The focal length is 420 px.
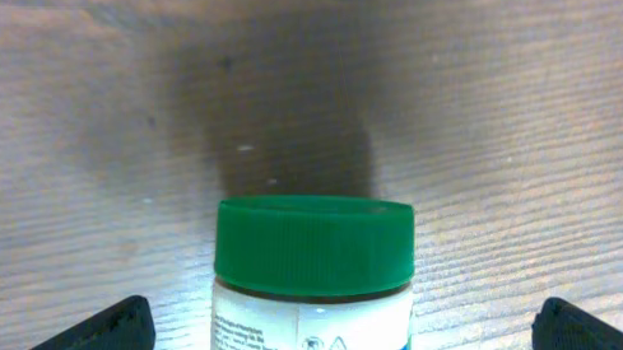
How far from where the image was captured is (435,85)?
17.6 centimetres

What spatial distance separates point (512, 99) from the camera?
17.9 centimetres

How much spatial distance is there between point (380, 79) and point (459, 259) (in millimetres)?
86

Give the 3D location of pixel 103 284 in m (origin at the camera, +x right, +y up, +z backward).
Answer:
(-0.082, -0.043, -0.168)

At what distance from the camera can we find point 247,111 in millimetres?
170

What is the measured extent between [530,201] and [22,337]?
21.8cm

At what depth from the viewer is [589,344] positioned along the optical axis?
0.07m

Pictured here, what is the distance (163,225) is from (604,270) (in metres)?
0.20

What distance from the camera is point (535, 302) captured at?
0.18m

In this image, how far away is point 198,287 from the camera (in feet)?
0.56

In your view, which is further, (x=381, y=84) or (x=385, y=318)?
(x=381, y=84)

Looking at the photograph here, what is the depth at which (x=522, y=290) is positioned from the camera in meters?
0.18

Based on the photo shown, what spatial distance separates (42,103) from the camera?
0.540ft

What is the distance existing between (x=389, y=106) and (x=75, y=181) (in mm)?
129

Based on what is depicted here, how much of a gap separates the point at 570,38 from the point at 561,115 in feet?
0.12

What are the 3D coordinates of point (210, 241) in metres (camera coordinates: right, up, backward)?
(-0.040, -0.027, -0.171)

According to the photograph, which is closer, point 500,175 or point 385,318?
point 385,318

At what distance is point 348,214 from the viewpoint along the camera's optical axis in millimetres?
109

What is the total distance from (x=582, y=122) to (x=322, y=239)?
0.491 ft

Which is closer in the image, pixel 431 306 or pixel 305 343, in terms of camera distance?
pixel 305 343

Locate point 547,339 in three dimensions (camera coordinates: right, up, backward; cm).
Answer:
(5.1, -3.6, -8.6)
